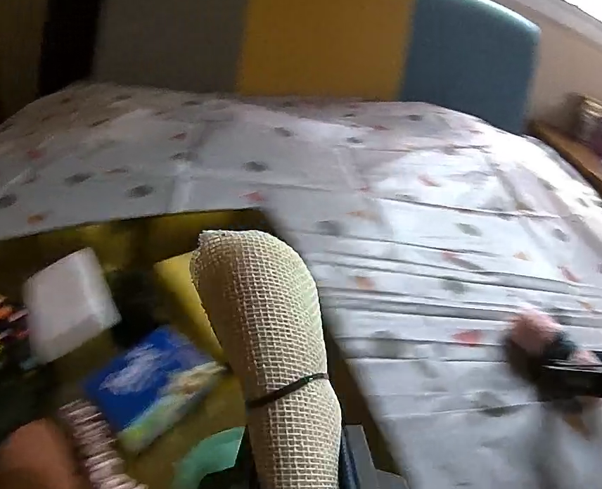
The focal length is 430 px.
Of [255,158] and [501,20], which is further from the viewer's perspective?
[501,20]

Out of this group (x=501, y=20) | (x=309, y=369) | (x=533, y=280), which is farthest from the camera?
(x=501, y=20)

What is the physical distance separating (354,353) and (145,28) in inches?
37.54

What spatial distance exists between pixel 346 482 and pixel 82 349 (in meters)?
0.269

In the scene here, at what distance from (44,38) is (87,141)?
70.2 cm

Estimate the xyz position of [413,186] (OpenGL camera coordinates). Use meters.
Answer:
(0.166, 0.090, -0.628)

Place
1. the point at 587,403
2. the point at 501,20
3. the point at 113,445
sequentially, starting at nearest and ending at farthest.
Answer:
the point at 113,445, the point at 587,403, the point at 501,20

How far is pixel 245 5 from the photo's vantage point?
2.995 ft

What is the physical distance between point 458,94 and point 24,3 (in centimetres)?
134.4

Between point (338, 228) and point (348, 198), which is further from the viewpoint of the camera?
point (348, 198)

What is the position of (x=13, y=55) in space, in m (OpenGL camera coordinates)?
(-0.950, 0.689, -1.130)

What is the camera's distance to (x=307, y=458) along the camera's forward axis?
0.085 meters

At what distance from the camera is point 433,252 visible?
48.1cm

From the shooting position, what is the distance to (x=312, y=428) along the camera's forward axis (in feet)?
0.293

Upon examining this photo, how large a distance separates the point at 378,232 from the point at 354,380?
27.3cm

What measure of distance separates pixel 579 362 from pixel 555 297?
166mm

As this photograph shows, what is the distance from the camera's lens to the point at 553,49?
121.3cm

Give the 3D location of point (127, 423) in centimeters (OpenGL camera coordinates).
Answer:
(-10.0, -9.8, -21.7)

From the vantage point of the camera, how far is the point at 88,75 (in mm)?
988

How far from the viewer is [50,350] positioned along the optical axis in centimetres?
24.4

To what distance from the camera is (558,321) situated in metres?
0.423

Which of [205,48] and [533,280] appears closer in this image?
[533,280]

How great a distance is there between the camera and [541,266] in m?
0.513
